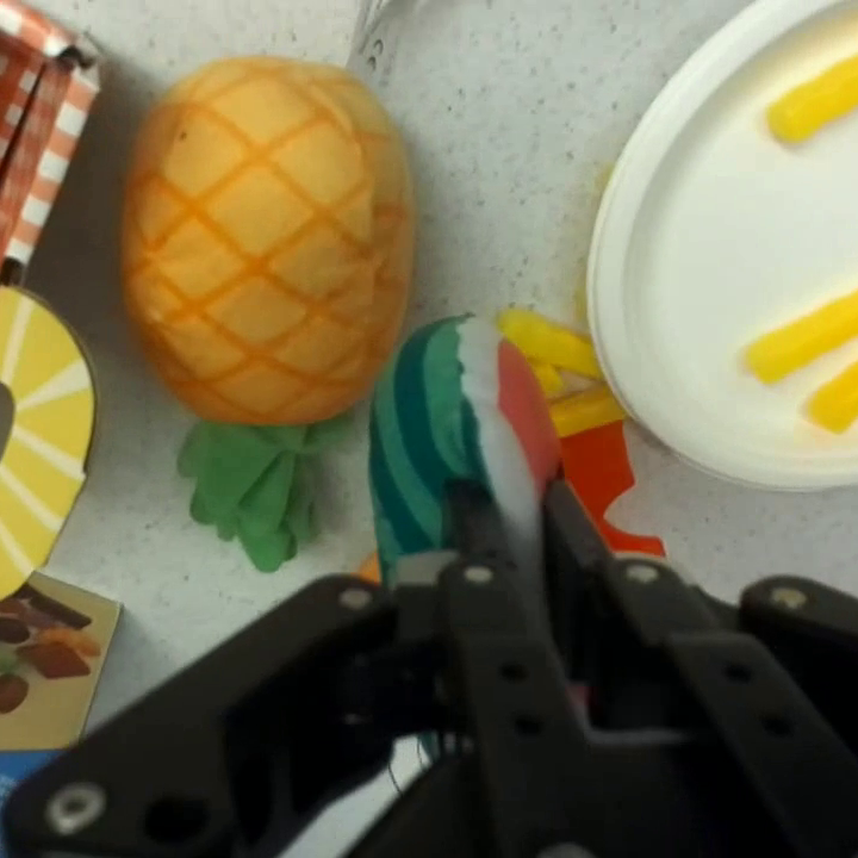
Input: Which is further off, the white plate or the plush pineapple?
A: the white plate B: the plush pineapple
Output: A
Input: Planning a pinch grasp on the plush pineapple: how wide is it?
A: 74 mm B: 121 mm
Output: A
